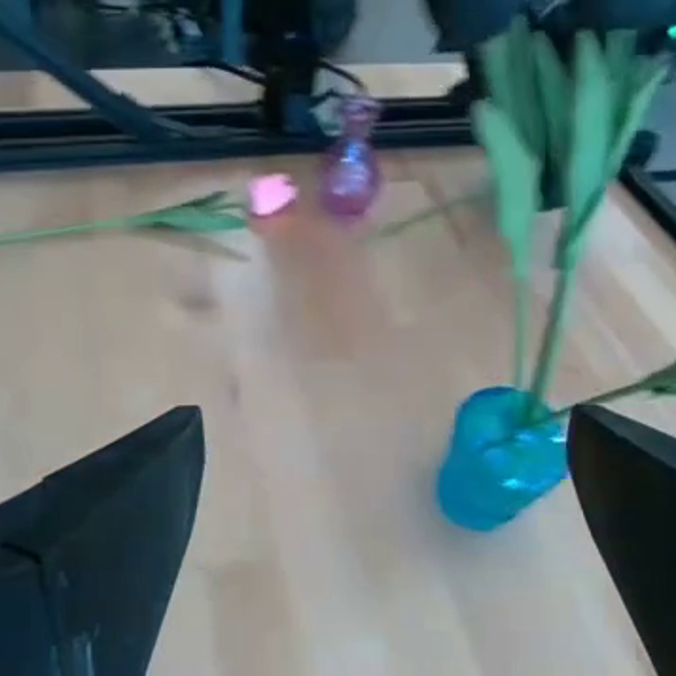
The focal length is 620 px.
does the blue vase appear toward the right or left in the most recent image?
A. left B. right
B
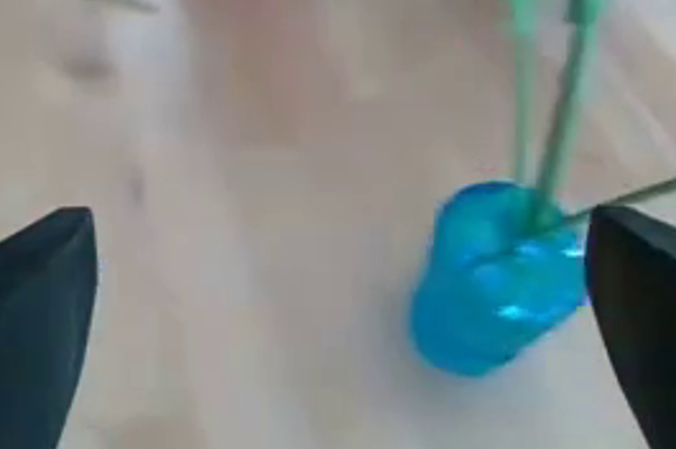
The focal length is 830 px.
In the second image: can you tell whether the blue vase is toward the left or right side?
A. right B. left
A
